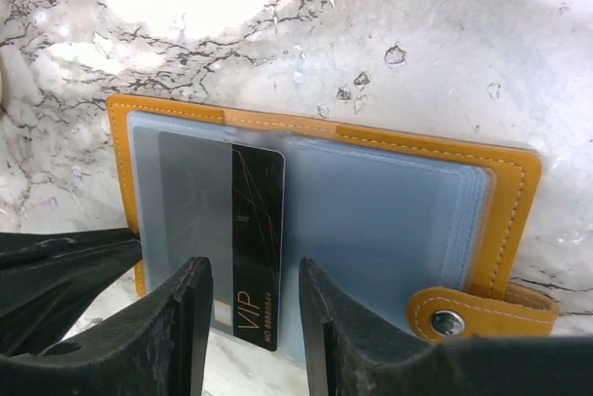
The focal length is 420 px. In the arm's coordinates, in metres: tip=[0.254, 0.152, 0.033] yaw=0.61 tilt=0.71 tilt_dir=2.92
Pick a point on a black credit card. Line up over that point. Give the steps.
Black credit card: at (225, 208)
Spot straight below the gripper: (275, 250)
Offset right in the picture ≈ -0.022 m
Offset up in the picture ≈ 0.013 m
Picture right, in the arm's axes = (cos(yaw), sin(yaw)) = (cos(0.61), sin(0.61)) = (0.820, 0.573)
Picture up, in the arm's axes = (-sin(yaw), cos(yaw)) = (-0.573, 0.820)
Move = offset right * picture right + offset up * picture up = -0.022 * (0.820, 0.573) + 0.013 * (-0.573, 0.820) = (-0.025, -0.002) m
New position = tip + move = (0.254, 0.152) + (-0.025, -0.002) = (0.229, 0.150) m
Length of the move = sqrt((-0.025)^2 + (-0.002)^2) = 0.025 m
Already lined up (within 0.02 m)? 0.025 >= 0.02, so no
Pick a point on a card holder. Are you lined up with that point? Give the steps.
Card holder: at (502, 308)
Spot straight below the gripper: (275, 250)
Offset right in the picture ≈ 0.078 m
Offset up in the picture ≈ -0.002 m
Picture right, in the arm's axes = (cos(yaw), sin(yaw)) = (cos(0.61), sin(0.61)) = (0.820, 0.573)
Picture up, in the arm's axes = (-sin(yaw), cos(yaw)) = (-0.573, 0.820)
Move = offset right * picture right + offset up * picture up = 0.078 * (0.820, 0.573) + (-0.002) * (-0.573, 0.820) = (0.065, 0.043) m
New position = tip + move = (0.254, 0.152) + (0.065, 0.043) = (0.319, 0.195) m
Length of the move = sqrt(0.065^2 + 0.043^2) = 0.078 m
Lined up (within 0.02 m)? 0.078 >= 0.02, so no
